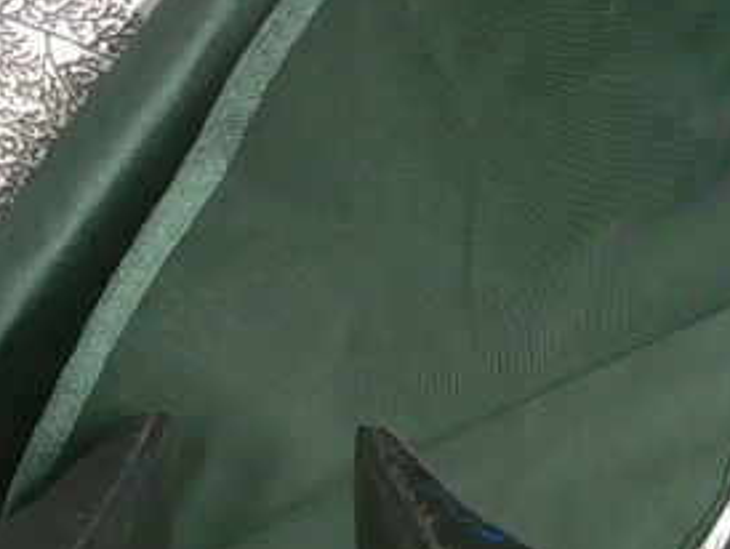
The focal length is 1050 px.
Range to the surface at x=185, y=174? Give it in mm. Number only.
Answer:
154
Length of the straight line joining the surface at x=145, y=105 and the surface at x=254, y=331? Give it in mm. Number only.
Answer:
46
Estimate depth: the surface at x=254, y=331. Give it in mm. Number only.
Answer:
172
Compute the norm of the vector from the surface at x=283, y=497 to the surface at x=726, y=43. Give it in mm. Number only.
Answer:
146
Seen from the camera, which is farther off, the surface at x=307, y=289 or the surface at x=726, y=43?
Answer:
surface at x=726, y=43
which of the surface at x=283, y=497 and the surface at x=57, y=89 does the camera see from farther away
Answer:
surface at x=283, y=497
